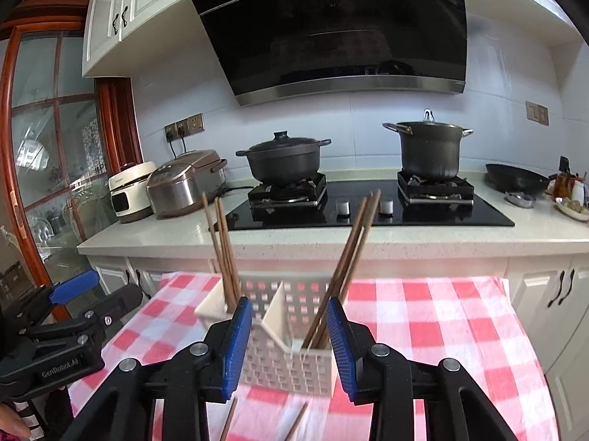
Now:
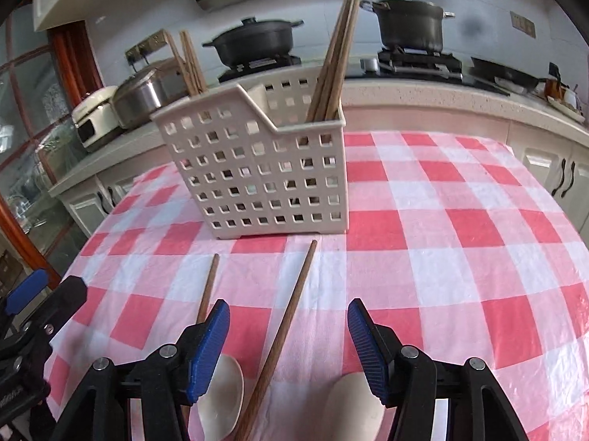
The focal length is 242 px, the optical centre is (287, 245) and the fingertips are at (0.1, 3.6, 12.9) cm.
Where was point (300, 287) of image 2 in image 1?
[291, 435]
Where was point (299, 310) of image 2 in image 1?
out of view
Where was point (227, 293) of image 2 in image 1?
[241, 428]
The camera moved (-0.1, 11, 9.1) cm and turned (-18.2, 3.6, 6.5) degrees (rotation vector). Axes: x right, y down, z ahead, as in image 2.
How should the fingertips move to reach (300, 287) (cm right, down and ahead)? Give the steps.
In image 1: (291, 435)
Lens distortion: too large to triangulate
Depth by eye ≈ 19.1 cm
Right of the camera = (x − centre x) × depth ÷ focal length = (300 − 287) × 19.1 ÷ 242 = 1.0 cm
Down from the camera = (y − centre y) × depth ÷ focal length = (287 − 245) × 19.1 ÷ 242 = 3.3 cm
Offset = (right, down, depth) − fingertips = (1.0, 3.3, 19.1) − (0.1, 3.6, 12.9) = (0.9, -0.3, 6.2) cm
Between the fingers? no
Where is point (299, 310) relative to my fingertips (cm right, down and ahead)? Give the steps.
In image 1: out of view, so can't triangulate
Depth by eye ≈ 17.7 cm
Right of the camera = (x − centre x) × depth ÷ focal length = (299 − 287) × 17.7 ÷ 242 = 0.9 cm
Down from the camera = (y − centre y) × depth ÷ focal length = (310 − 245) × 17.7 ÷ 242 = 4.8 cm
Offset = (right, down, depth) − fingertips = (0.9, 4.8, 17.7) − (0.1, 3.6, 12.9) = (0.8, 1.2, 4.8) cm
Between the fingers? no
